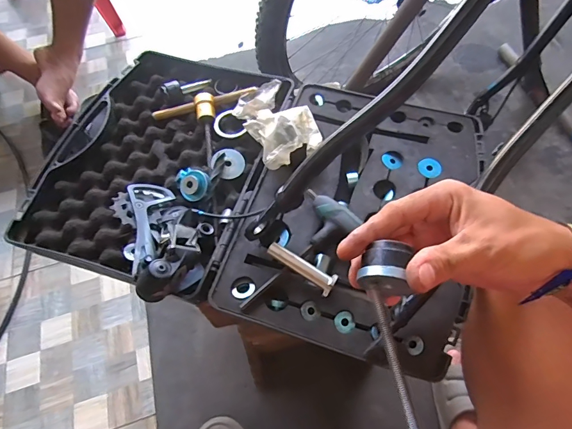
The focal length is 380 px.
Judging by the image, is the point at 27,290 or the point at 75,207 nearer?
the point at 75,207

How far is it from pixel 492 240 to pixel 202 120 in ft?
1.34

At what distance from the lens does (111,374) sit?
81.9 cm

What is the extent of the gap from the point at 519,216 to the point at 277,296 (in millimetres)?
243

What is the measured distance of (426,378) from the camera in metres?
0.35

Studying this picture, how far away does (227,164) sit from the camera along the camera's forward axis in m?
0.49

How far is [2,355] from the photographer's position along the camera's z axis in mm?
865

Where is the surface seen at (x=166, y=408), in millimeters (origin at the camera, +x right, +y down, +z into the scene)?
(-236, 387, 768)

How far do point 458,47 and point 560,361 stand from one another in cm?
116.6

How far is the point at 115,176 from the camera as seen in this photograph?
0.51 meters

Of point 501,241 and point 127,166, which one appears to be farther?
point 127,166

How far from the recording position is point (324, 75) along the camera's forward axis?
1142 mm

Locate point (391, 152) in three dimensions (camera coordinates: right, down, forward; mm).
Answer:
(133, -77, 463)

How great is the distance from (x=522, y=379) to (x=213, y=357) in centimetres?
60.3

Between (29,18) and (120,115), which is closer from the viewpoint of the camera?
(120,115)

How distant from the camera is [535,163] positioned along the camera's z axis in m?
0.97

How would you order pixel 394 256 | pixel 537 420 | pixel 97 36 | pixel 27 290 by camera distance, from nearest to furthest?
pixel 394 256
pixel 537 420
pixel 27 290
pixel 97 36

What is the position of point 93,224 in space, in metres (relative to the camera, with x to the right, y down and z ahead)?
(-0.235, 0.012, 0.479)

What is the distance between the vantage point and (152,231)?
43.7 cm

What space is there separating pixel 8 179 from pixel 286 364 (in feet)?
3.09

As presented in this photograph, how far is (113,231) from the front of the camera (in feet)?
1.54

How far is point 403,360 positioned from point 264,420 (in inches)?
19.13

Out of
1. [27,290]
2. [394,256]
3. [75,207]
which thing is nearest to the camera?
[394,256]
